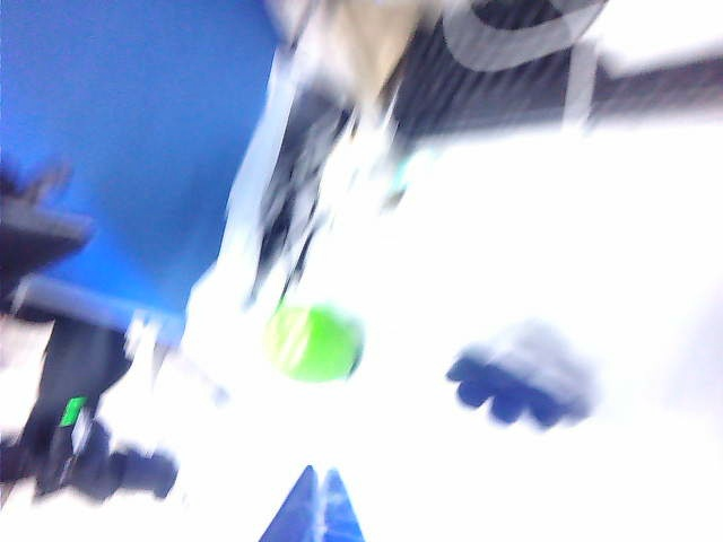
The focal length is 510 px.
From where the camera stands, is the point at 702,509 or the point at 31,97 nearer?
the point at 702,509

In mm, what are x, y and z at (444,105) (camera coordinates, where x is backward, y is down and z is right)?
(-436, -139, 65)

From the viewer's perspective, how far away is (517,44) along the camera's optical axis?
1.300ft

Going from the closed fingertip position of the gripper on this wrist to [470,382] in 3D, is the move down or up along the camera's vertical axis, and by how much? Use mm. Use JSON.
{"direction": "down", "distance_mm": 32}

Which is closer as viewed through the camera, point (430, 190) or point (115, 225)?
point (430, 190)

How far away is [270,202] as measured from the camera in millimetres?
573

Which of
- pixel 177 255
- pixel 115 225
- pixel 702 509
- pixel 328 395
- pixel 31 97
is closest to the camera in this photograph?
pixel 702 509

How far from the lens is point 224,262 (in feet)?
2.036

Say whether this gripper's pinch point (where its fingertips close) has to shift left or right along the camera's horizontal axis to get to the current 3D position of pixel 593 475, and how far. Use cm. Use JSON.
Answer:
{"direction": "right", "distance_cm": 13.6}

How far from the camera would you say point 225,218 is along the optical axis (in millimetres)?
670

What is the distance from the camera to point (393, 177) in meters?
0.462

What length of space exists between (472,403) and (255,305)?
0.316 meters

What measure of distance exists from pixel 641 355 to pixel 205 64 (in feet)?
1.792

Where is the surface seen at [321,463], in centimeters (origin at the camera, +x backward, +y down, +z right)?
(-43.0, 16.2, -3.9)

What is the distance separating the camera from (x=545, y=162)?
387mm

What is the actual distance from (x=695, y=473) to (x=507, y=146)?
0.860ft

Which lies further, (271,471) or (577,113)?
(271,471)

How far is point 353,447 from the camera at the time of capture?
413 millimetres

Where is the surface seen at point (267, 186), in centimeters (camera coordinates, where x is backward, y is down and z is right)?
(-56.5, -9.1, -11.1)

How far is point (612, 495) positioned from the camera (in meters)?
0.281

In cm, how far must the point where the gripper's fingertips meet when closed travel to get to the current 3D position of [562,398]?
24.6

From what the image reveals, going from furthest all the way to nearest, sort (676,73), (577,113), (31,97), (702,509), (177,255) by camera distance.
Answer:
(177,255) > (31,97) > (577,113) > (676,73) > (702,509)

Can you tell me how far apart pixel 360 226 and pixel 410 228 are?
6.5 centimetres

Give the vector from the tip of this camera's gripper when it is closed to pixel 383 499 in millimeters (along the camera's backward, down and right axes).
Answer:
(-283, 132, 20)

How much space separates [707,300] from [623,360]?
0.181ft

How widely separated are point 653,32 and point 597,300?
6.40 inches

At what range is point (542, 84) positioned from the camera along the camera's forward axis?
1.217 feet
